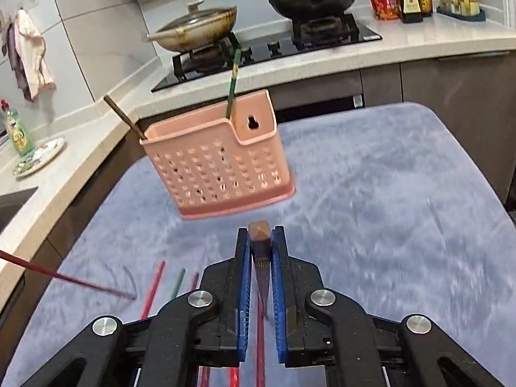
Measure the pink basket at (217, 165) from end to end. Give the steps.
Actual size ≈ 18.1 cm
Edges: (160, 177), (281, 142)
Size in the image = √((281 - 160)² + (177 - 142)²) = 126 px
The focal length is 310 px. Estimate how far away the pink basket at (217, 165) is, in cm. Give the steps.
Distance = focal length × actual size / size in the image = 310 × 18.1 / 126 = 44.5 cm
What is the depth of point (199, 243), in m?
0.418
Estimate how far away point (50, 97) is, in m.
0.896
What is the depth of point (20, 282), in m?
0.396
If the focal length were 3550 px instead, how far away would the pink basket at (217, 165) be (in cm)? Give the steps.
Distance = focal length × actual size / size in the image = 3550 × 18.1 / 126 = 510.0 cm
